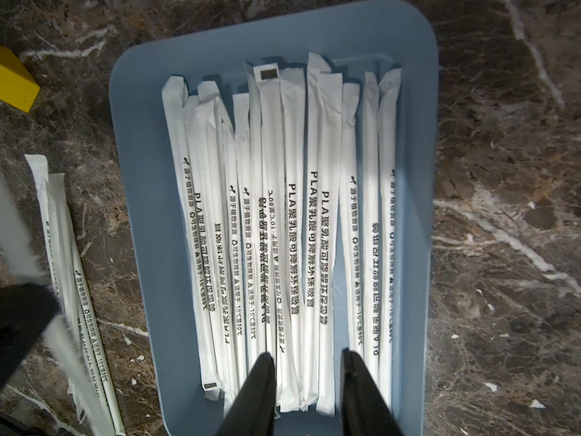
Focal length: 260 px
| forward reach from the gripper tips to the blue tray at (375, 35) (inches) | 4.1 |
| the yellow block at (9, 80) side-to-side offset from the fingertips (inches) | left 9.6 |
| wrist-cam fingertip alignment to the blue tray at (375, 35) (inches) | right 1.4 and up 4.1 |
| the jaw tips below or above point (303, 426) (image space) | above |
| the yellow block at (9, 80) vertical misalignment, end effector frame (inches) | up 3.2 |
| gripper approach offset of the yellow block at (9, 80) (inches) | 6.8 |
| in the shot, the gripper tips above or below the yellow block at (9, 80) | below |
